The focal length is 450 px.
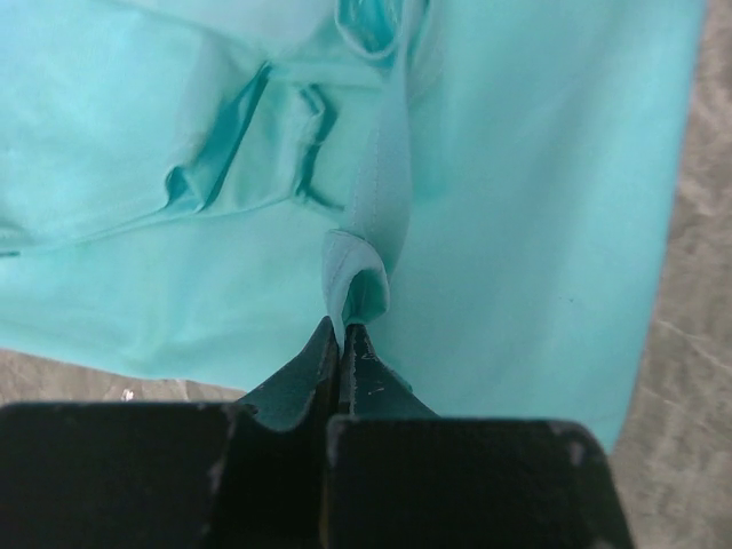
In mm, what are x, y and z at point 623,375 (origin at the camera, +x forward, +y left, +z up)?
(213, -124, -47)

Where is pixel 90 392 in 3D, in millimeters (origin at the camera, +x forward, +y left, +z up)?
(243, 150, -63)

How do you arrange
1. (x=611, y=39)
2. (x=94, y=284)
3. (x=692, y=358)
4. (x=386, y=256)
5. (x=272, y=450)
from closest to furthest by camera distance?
1. (x=272, y=450)
2. (x=386, y=256)
3. (x=611, y=39)
4. (x=692, y=358)
5. (x=94, y=284)

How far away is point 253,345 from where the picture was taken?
227 mm

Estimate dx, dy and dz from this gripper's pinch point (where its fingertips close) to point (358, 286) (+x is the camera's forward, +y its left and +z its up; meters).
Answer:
(0.001, -0.004, 0.015)

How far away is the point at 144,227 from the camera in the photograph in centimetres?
22.7

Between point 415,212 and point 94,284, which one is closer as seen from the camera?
point 415,212

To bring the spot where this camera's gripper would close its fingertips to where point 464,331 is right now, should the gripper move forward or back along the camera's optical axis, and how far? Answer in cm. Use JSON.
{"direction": "forward", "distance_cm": 6.0}

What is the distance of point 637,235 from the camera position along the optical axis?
0.204m

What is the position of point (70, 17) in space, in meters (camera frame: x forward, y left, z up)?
(0.217, 0.144, 0.127)

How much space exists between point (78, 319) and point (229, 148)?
124mm

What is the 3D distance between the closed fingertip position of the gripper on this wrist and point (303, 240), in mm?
81

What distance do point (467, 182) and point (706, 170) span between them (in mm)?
112

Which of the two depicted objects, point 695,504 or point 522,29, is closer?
point 522,29

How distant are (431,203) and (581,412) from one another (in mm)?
123

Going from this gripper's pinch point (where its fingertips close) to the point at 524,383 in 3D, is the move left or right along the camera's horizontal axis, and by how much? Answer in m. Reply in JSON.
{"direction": "right", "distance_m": 0.081}

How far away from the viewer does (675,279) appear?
0.691 feet

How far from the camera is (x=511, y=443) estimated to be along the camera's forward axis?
32 millimetres

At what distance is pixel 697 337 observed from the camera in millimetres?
212

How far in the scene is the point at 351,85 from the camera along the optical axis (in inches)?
8.17

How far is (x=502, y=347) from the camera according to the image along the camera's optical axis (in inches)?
8.22

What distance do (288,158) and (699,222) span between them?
195 mm

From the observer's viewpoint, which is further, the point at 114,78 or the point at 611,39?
the point at 114,78

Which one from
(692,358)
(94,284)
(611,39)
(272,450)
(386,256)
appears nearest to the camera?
(272,450)

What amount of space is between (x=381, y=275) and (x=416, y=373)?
0.253 feet

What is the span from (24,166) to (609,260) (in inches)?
11.64

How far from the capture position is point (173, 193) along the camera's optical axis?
218mm
